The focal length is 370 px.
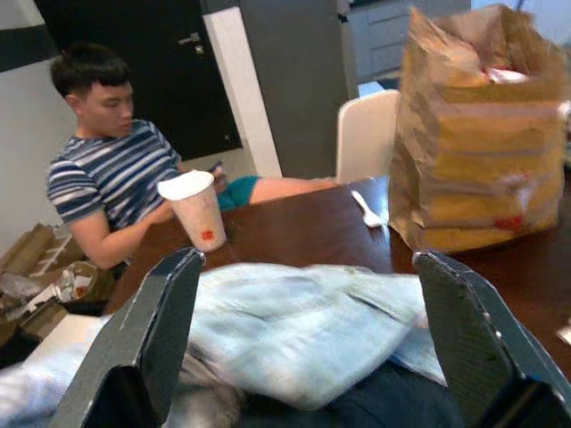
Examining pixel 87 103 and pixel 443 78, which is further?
pixel 87 103

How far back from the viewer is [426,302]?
0.348 feet

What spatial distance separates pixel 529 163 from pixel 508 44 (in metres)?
0.131

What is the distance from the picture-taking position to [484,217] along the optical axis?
0.418 meters

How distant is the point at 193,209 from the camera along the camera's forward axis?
58.2 centimetres

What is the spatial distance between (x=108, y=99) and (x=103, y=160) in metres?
0.183

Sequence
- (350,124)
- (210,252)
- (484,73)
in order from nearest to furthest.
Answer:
(484,73), (210,252), (350,124)

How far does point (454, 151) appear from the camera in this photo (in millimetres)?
380

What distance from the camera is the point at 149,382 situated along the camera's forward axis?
7.0 cm

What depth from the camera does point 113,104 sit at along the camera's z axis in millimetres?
1053

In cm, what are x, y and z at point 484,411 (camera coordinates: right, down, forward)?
(4.1, 4.2, 7.5)

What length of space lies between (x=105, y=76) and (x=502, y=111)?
1.011 m

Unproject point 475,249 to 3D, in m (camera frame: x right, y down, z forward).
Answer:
(0.240, 0.045, 0.458)

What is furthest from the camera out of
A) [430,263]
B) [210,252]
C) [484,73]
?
[210,252]

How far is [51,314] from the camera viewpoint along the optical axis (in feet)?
3.927

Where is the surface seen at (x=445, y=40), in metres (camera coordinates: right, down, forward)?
(0.173, -0.190, 0.391)

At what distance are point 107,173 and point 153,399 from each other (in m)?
1.146

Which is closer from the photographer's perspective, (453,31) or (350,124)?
(453,31)

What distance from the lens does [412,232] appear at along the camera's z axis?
0.477 m

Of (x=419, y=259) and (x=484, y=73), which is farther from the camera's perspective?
(x=484, y=73)

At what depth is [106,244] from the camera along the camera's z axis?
1056 mm

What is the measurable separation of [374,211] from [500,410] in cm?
53.2

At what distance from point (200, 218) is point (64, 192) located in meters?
0.626
